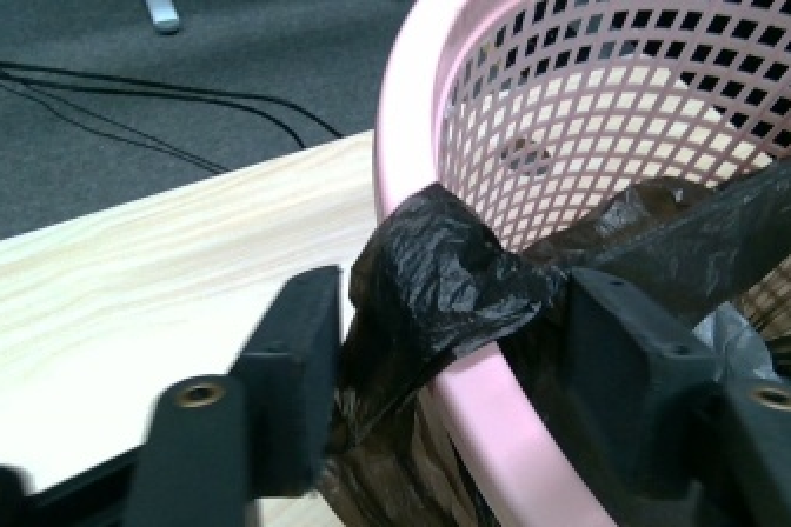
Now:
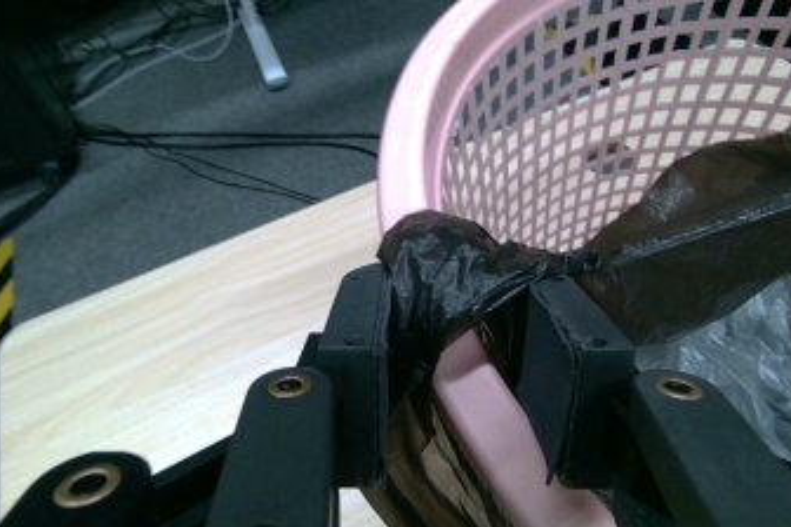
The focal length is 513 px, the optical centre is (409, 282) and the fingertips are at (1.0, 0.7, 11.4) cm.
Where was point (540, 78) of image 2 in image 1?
[518, 65]
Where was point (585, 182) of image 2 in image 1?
[507, 179]
